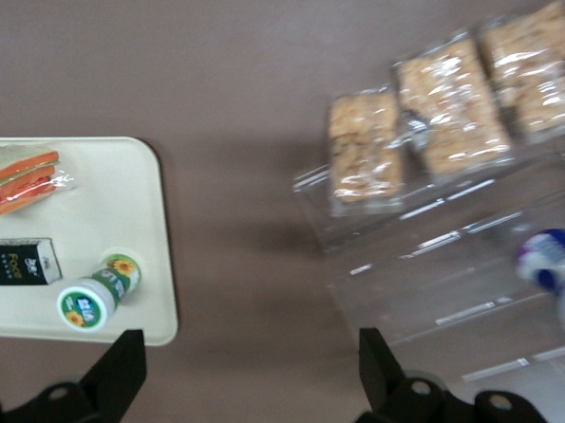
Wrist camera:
Prompt: Pixel (x=195, y=298) further away than pixel (x=154, y=9)? Write 1 for yes and 0 for no.
Response: 1

Prompt: How far away from the viewer does pixel (x=386, y=314) sit? Give it in centimeters.
Response: 43.0cm

Prompt: Need depth of pixel (x=244, y=121) from the camera. Give it in centimeters.
Response: 37.9cm

Prompt: Between pixel (x=195, y=298) and pixel (x=154, y=9), what's the distance? Give it in centimeters.
Response: 32.4cm

Prompt: Does pixel (x=351, y=392) appear deeper in the image than pixel (x=147, y=147)? Write 1 for yes and 0 for no.
Response: 1

Prompt: What depth does the camera see pixel (x=118, y=72) at? Give it in centimeters.
Response: 37.6cm

Prompt: How far apart, point to point, are pixel (x=244, y=121) and pixel (x=351, y=392)? Give it in centimeters.
Response: 36.2cm

Prompt: I'm wondering how far pixel (x=147, y=147) is from pixel (x=386, y=314). Give it in centimeters.
Response: 33.1cm

